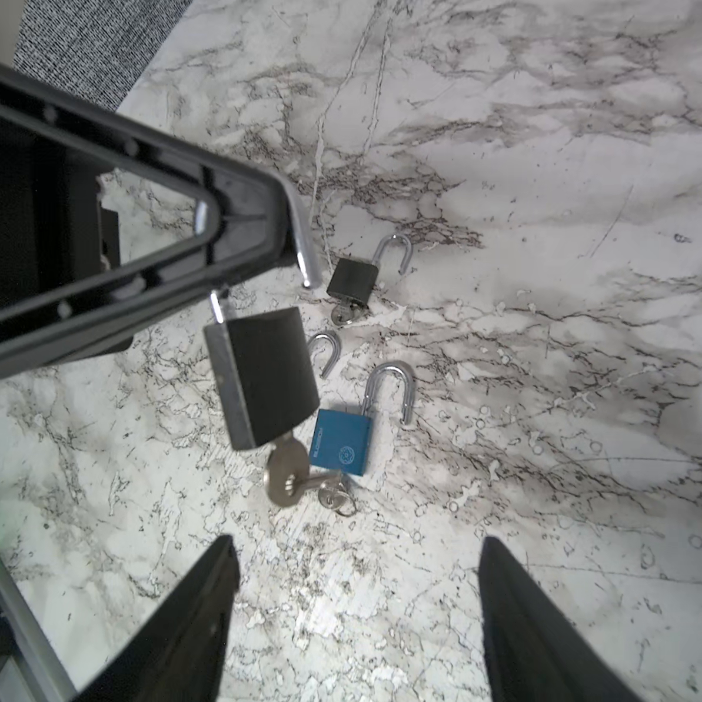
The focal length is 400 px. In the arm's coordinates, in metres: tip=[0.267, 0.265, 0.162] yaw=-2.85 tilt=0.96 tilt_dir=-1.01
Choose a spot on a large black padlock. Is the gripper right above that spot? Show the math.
Large black padlock: at (263, 382)
Where the gripper would land: (451, 544)
Error right in the picture ≈ -0.013 m
Error up in the picture ≈ 0.035 m
Picture right, in the arm's axes = (cos(yaw), sin(yaw)) = (cos(-2.85), sin(-2.85)) = (-0.958, -0.287)
Picture up, in the arm's axes = (-sin(yaw), cos(yaw)) = (0.287, -0.958)
Move = error right · picture right + error up · picture up = -0.013 · (-0.958, -0.287) + 0.035 · (0.287, -0.958) = (0.022, -0.030) m
New position = tip + move = (0.267, 0.265) + (0.022, -0.030) = (0.289, 0.235) m
Distance to move = √(0.022² + (-0.030)²) = 0.037 m
Lined up (within 0.02 m)? 0.037 ≥ 0.02, so no
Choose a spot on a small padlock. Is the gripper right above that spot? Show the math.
Small padlock: at (351, 280)
Where the gripper would land: (451, 544)
Error right in the picture ≈ -0.054 m
Error up in the picture ≈ 0.164 m
Picture right, in the arm's axes = (cos(yaw), sin(yaw)) = (cos(-2.85), sin(-2.85)) = (-0.958, -0.287)
Picture up, in the arm's axes = (-sin(yaw), cos(yaw)) = (0.287, -0.958)
Move = error right · picture right + error up · picture up = -0.054 · (-0.958, -0.287) + 0.164 · (0.287, -0.958) = (0.099, -0.142) m
New position = tip + move = (0.267, 0.265) + (0.099, -0.142) = (0.366, 0.123) m
Distance to move = √(0.099² + (-0.142)²) = 0.173 m
Lined up (within 0.02 m)? 0.173 ≥ 0.02, so no
